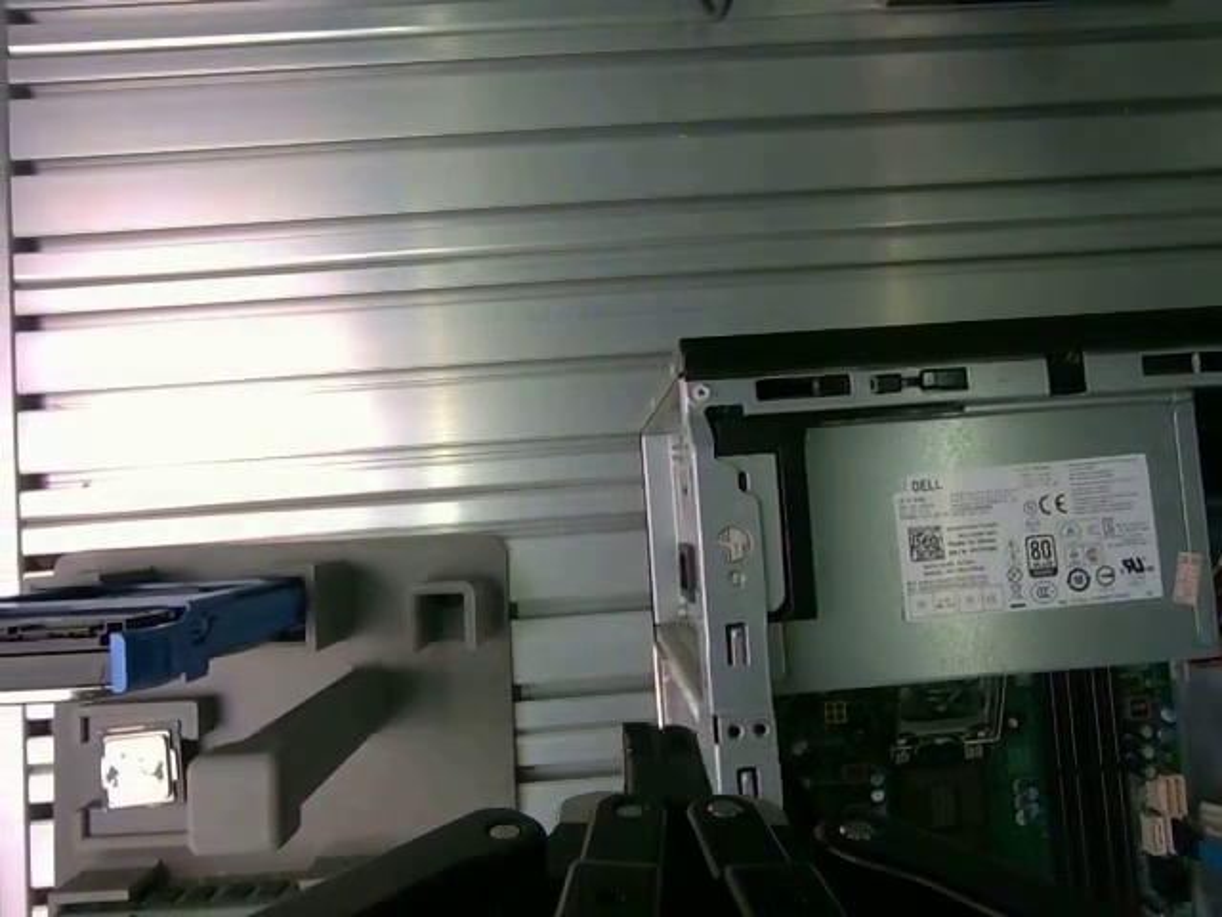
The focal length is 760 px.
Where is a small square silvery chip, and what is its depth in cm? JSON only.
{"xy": [138, 759], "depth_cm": 34.1}
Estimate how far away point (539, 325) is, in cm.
37.8
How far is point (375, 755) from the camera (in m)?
0.358
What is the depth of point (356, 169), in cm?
38.0
